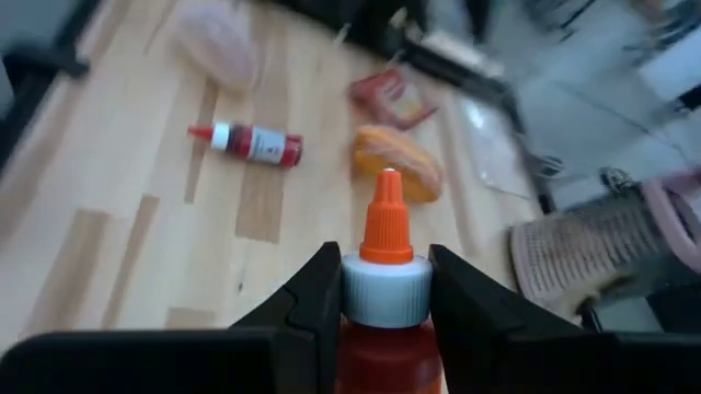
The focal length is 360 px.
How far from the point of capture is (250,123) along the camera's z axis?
42.8cm

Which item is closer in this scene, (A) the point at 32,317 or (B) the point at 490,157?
(A) the point at 32,317

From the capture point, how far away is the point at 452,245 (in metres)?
0.496

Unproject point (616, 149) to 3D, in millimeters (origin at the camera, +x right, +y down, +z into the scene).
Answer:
(2653, -499, 3525)

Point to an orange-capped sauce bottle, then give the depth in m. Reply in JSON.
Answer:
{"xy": [385, 287], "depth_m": 0.087}

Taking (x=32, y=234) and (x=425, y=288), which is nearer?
(x=425, y=288)

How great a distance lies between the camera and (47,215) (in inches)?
11.17

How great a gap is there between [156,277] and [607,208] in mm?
514

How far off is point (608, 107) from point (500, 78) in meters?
4.165

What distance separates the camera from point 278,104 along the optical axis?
46.5 cm

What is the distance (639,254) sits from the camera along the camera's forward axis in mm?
397

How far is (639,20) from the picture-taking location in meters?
4.505

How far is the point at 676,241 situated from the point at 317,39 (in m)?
0.539

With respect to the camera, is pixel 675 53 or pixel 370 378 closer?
pixel 370 378

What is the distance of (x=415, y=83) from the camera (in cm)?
64.2

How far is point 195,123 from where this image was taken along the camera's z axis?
15.37 inches

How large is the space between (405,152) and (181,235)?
0.274 meters

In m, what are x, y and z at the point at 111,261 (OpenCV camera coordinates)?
(-0.197, 0.051, 0.290)
